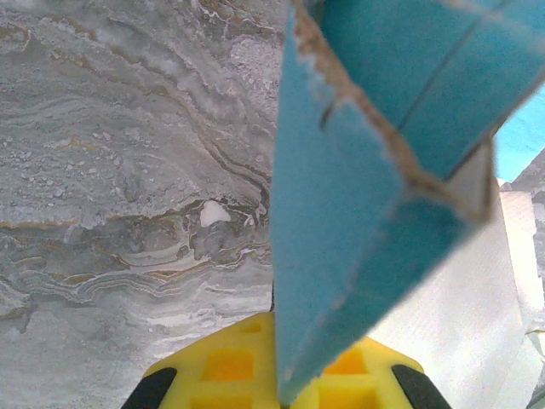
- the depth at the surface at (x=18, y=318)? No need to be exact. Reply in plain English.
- 8 in or so.
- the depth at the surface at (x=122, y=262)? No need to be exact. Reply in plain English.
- 9 in or so.
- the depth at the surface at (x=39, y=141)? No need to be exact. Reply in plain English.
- 8 in or so.
